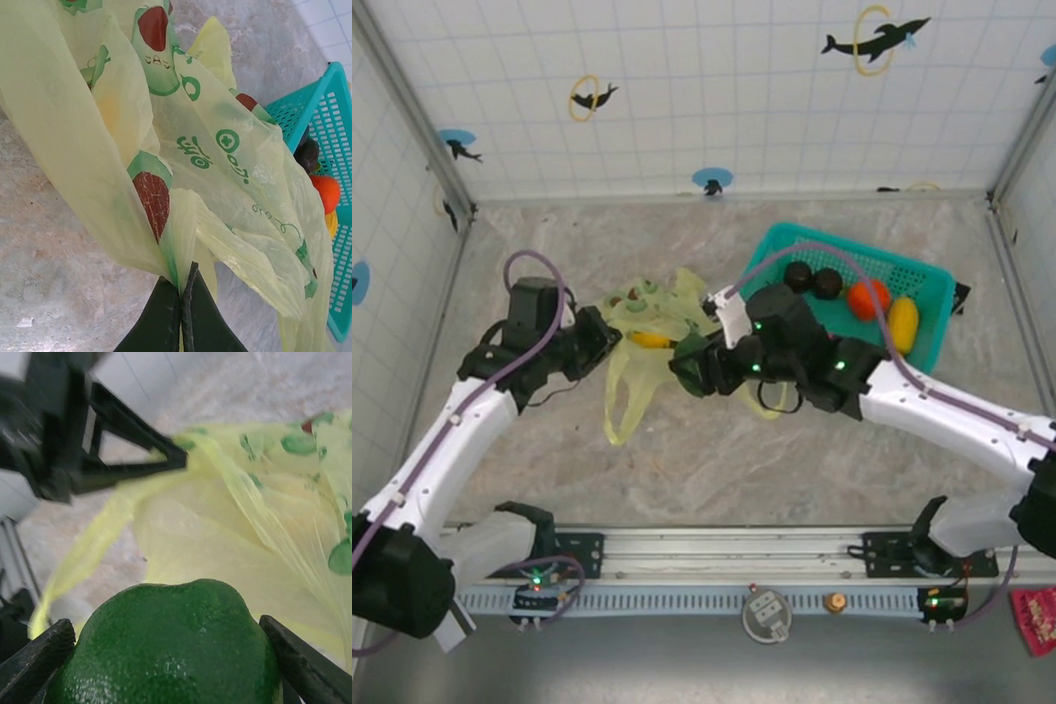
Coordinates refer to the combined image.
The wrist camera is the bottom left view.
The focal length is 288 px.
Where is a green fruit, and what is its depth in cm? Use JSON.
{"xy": [167, 634], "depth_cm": 7.0}
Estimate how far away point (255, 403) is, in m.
0.461
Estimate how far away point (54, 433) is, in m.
0.148
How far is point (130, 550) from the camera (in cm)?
42.3
